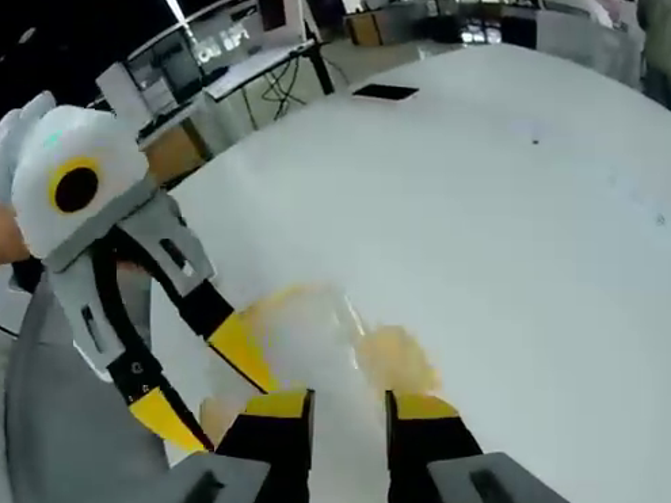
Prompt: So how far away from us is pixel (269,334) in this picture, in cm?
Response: 25.8 centimetres

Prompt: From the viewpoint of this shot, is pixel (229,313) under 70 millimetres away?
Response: no

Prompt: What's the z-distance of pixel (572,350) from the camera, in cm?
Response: 15.5 centimetres

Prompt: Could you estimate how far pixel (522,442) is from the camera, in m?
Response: 0.132 metres

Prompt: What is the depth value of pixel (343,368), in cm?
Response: 21.6 centimetres

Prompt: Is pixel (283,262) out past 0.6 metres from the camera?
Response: no

